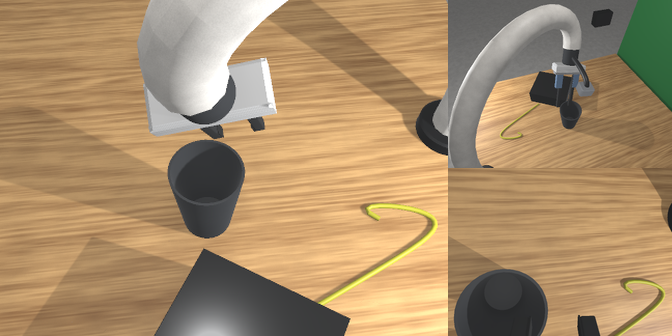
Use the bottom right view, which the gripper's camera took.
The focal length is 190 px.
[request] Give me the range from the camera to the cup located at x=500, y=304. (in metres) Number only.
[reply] 0.288
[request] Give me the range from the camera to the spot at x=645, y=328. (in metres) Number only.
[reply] 0.367
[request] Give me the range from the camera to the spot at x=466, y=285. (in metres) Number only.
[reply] 0.279
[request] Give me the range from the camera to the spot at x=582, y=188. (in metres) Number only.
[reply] 0.330
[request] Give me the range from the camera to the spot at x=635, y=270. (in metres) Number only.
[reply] 0.360
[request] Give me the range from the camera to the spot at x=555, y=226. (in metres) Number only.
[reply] 0.317
